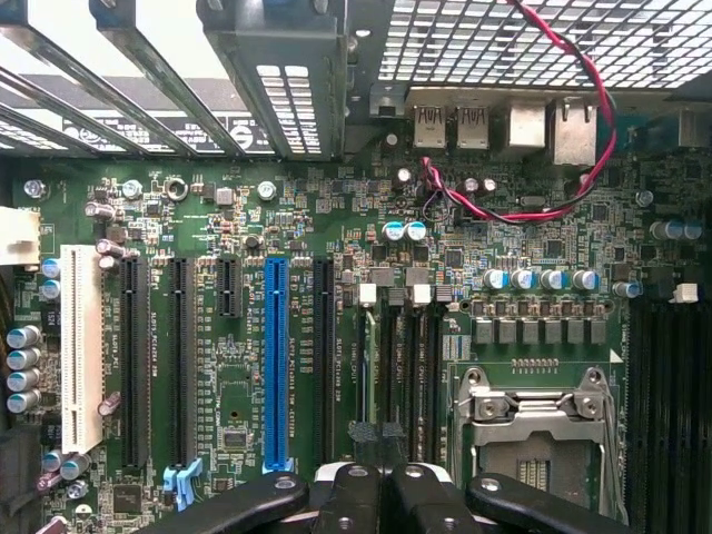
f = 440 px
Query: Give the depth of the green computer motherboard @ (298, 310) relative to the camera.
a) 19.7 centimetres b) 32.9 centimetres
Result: a
